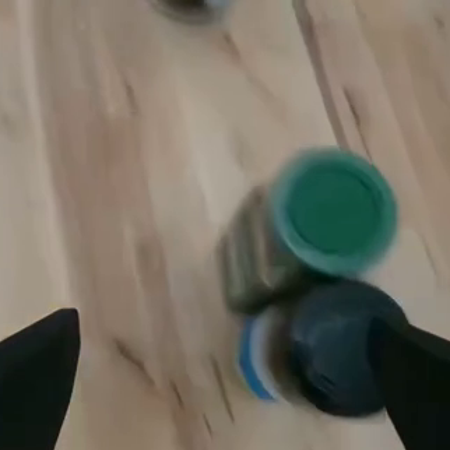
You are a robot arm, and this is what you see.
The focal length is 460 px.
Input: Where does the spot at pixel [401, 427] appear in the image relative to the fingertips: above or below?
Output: Below
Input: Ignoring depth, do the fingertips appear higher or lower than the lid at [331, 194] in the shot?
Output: Lower
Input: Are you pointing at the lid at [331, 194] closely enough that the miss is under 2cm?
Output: No
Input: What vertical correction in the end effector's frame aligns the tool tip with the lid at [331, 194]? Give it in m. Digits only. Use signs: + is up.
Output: 0.021
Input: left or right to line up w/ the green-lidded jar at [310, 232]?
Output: right
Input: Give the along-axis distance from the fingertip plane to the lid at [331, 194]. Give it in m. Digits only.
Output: 0.054
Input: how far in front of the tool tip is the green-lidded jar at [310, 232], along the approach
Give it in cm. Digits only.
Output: 4.5
